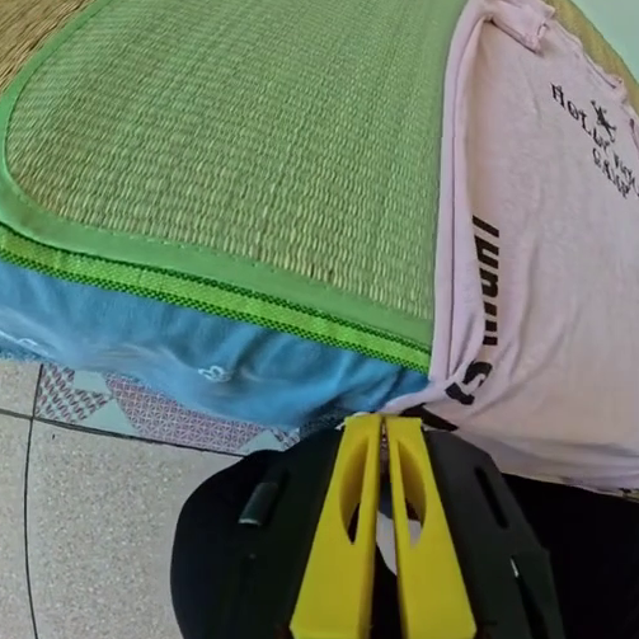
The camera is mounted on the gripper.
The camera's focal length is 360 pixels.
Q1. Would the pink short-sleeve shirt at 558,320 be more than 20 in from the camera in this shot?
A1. no

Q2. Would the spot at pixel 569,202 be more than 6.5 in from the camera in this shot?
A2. yes

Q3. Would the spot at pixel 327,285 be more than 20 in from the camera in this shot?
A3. no

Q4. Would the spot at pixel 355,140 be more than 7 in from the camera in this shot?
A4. yes

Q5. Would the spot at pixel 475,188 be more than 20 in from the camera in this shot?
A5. no

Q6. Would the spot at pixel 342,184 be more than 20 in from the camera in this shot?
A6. no

